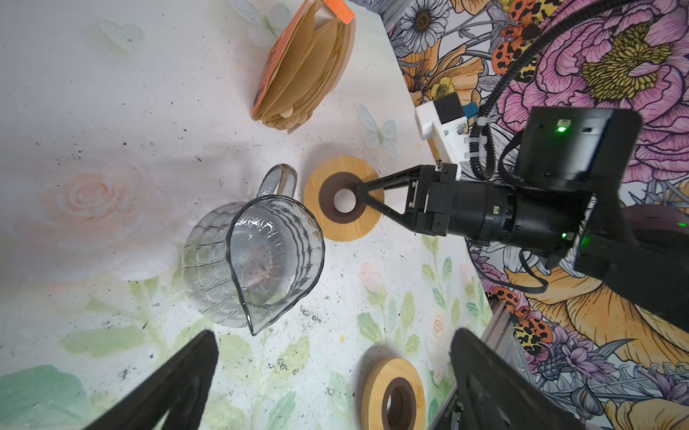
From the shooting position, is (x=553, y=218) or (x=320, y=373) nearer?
(x=553, y=218)

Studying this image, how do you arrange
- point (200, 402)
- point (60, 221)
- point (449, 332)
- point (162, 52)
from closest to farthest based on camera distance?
point (200, 402) < point (60, 221) < point (162, 52) < point (449, 332)

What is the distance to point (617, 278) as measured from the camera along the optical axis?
176 millimetres

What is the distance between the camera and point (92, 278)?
184mm

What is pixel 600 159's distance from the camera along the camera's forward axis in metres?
0.184

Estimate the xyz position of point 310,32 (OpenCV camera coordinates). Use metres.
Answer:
(-0.027, -0.176, 0.261)

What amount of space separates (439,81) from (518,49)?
0.155m

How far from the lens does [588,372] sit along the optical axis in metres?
0.494

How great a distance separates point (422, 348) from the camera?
37.6 centimetres

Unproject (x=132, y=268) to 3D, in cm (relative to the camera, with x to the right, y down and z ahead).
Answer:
(-16.7, 4.7, 20.0)

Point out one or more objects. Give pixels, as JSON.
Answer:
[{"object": "glass pitcher", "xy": [257, 256]}, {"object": "wooden ring", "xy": [345, 228]}]

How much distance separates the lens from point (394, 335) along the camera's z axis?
349 mm

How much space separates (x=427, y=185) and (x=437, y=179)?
0.011 meters

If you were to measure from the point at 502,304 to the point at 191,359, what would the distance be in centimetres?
68.9

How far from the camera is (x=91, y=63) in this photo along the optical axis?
0.219 meters

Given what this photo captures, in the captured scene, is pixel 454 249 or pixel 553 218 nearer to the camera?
pixel 553 218

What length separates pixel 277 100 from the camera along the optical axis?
11.33 inches

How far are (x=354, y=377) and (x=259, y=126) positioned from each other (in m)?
0.312
